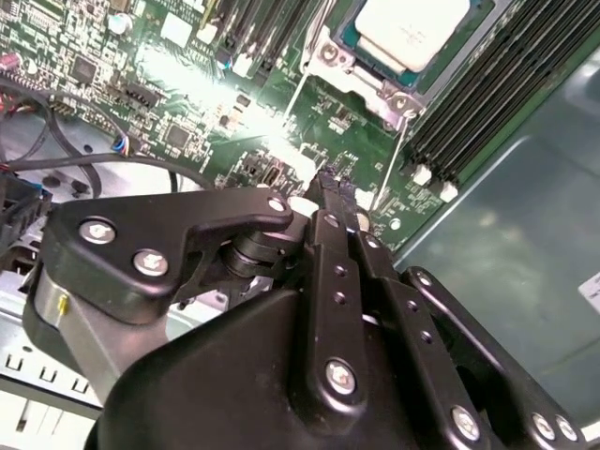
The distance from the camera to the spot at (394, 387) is 76 mm.
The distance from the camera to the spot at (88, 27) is 189 mm.
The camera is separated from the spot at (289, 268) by 115 mm.
